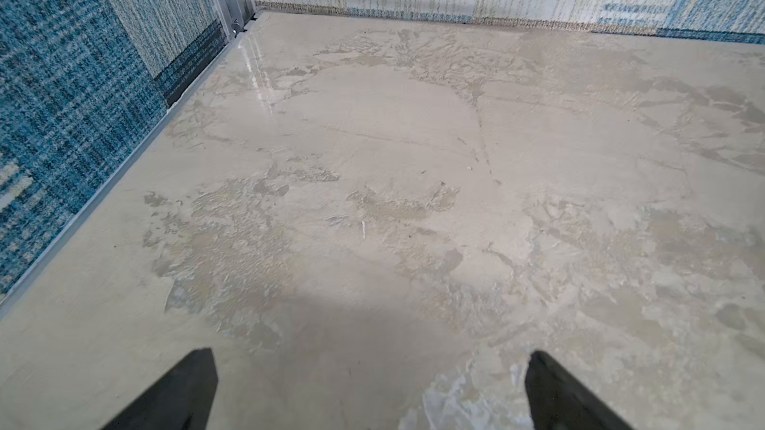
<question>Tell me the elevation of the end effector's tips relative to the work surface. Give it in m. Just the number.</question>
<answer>0.071</answer>
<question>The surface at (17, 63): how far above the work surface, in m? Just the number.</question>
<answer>0.063</answer>
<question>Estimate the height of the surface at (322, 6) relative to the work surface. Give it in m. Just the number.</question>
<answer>0.000</answer>
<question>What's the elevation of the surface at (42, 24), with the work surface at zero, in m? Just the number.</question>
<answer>0.074</answer>
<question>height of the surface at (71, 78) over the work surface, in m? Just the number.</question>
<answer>0.036</answer>
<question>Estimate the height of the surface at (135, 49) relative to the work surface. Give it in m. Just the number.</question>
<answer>0.022</answer>
